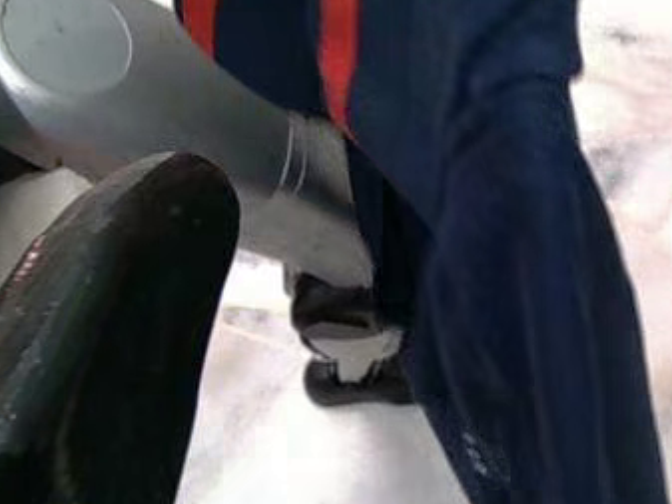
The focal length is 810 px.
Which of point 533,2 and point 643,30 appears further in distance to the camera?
point 643,30

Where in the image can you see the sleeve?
(547, 357)

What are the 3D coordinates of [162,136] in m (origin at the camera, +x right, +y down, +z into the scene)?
(-0.076, -0.051, 0.360)

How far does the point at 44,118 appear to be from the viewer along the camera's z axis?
33.1cm

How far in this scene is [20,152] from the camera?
355 millimetres

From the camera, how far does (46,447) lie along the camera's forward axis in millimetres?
65

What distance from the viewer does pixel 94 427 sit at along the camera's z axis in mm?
68

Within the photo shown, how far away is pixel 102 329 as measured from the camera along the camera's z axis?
68 mm

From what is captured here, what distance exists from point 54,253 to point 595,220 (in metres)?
0.061

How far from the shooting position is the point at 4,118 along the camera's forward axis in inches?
13.40

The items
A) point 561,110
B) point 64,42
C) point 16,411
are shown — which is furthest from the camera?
point 64,42

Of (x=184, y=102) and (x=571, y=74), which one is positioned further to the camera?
(x=184, y=102)

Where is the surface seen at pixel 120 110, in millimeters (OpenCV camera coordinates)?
(-89, -59, 343)

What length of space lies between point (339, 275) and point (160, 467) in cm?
44.7

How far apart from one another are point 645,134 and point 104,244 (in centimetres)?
100.1

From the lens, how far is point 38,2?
32.9 centimetres

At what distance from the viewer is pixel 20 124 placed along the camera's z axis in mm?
340

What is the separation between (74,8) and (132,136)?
0.184ft
